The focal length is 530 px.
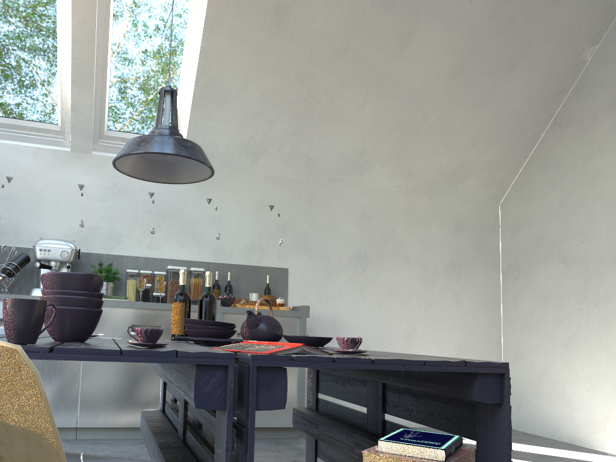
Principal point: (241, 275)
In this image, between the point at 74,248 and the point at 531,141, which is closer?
the point at 74,248

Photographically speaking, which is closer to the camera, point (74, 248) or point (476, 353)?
point (74, 248)

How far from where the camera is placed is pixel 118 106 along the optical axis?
4570mm

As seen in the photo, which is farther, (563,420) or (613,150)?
(563,420)

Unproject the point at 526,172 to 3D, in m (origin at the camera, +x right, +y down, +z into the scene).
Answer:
(2.90, -1.06, 5.37)

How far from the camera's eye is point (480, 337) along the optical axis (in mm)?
5481

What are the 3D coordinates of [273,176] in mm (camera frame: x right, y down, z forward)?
(303, -956, 5062)

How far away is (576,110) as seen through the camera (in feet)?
15.8

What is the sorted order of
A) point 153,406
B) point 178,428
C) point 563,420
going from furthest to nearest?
1. point 563,420
2. point 153,406
3. point 178,428

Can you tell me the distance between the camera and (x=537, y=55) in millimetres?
4620

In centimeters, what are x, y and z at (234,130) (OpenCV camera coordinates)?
(-6, -130, 469)

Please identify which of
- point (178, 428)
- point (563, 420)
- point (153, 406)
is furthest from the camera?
point (563, 420)

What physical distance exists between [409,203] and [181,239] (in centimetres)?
241

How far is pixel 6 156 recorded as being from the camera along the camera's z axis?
4455mm

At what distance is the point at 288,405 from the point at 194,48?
118 inches

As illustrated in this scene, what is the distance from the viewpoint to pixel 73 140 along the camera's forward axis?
4534 mm

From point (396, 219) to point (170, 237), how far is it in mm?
2310

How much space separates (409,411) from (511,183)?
4.46m

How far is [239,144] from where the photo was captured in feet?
15.7

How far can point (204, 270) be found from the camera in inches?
184

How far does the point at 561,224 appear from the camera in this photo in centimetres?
491

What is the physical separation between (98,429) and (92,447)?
0.31 meters

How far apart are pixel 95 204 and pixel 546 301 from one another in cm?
428
